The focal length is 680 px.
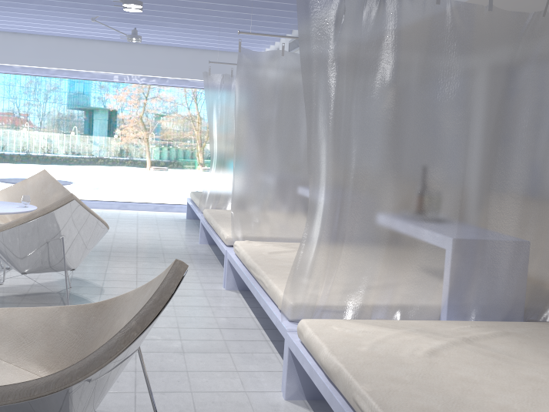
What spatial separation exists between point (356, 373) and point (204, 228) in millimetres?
5200

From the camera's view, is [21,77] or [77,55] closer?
[77,55]

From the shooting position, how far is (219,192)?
24.5 ft

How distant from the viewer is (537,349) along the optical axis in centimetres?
275

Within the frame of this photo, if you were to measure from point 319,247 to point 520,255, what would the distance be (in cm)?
102

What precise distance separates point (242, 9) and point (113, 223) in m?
3.26

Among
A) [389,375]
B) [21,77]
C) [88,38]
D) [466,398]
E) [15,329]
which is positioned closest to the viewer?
[466,398]

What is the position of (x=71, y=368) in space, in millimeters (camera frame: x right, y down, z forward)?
(-542, 434, 1836)

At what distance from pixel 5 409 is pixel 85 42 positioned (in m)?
8.65

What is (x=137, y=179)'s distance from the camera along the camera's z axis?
11.8 m

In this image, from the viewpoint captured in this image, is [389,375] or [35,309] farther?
[35,309]

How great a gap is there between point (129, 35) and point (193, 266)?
3135mm

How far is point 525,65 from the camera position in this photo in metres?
3.26

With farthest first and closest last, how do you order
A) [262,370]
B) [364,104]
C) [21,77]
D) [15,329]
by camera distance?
[21,77] > [262,370] > [364,104] > [15,329]

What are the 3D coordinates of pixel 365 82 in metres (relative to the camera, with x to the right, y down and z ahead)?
(0.41, -0.57, 3.10)

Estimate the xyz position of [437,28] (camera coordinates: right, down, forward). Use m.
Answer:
(0.76, -0.82, 3.14)

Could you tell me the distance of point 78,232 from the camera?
14.4ft

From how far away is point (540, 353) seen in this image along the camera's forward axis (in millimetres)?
2697

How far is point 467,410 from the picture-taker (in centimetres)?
206

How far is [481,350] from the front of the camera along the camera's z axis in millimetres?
2667

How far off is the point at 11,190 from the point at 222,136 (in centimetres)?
225

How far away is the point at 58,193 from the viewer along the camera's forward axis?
20.7 ft
